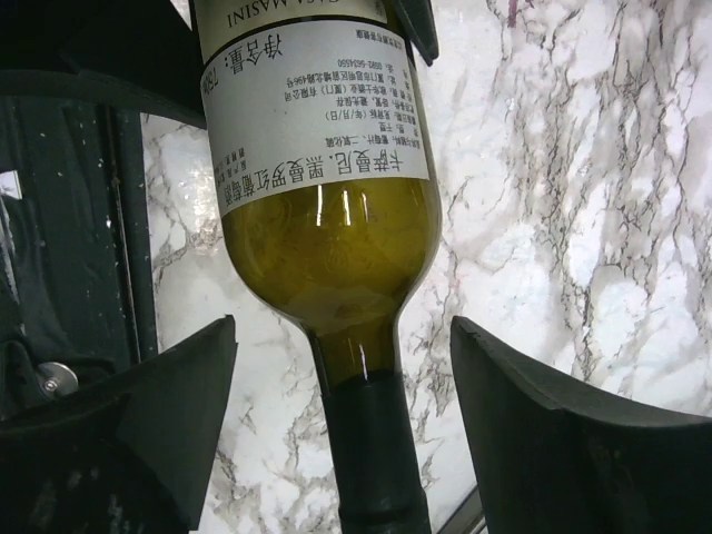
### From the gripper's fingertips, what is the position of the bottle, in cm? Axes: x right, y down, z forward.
(-0.2, -3.8, -3.1)

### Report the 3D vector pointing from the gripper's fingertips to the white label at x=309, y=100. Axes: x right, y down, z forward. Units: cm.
(-0.8, -6.5, -3.2)

